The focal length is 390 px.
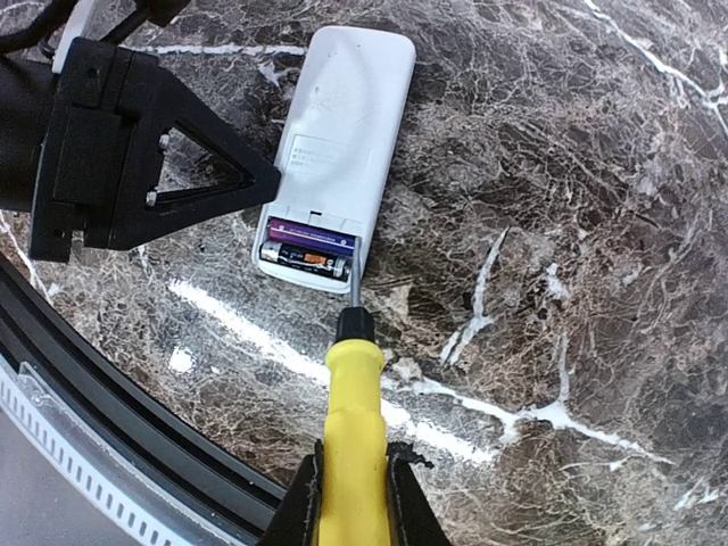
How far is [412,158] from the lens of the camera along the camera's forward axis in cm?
18.6

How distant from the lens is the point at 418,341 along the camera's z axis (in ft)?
0.612

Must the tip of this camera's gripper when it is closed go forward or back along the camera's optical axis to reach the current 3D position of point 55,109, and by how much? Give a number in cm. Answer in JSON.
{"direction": "back", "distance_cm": 1.8}

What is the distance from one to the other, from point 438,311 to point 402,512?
126mm

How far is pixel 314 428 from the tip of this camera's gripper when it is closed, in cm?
10.7

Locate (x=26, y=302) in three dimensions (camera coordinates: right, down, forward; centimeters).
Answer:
(-25.1, 2.2, 22.6)

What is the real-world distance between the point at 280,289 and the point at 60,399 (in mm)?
199

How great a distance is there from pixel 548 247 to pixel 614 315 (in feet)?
0.173

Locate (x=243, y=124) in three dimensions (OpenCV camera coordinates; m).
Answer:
(-0.060, -0.082, 0.199)

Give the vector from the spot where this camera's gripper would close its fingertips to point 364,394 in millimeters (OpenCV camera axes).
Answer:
(3, -18, 13)

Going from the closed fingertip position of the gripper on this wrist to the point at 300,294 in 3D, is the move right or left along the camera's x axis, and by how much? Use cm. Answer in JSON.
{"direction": "left", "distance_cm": 2.7}

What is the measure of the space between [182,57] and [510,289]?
0.775 feet

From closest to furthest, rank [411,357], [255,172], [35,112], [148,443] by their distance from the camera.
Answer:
[35,112] < [255,172] < [411,357] < [148,443]

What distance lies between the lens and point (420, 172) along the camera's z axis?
0.186 metres

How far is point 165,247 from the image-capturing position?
20.6cm

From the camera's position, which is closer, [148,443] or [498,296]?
[498,296]

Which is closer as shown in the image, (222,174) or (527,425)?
(527,425)

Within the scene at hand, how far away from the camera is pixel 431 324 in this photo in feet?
0.608

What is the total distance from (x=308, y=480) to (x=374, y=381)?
41mm

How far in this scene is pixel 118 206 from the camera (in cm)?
11.3

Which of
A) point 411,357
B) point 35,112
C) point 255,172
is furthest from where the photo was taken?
point 411,357

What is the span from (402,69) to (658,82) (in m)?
0.159

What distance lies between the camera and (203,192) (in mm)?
158

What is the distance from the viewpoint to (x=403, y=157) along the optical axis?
0.612ft

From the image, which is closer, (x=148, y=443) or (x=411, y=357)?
(x=411, y=357)

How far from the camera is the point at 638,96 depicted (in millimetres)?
166

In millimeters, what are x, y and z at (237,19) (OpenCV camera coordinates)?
(-72, -158, 200)
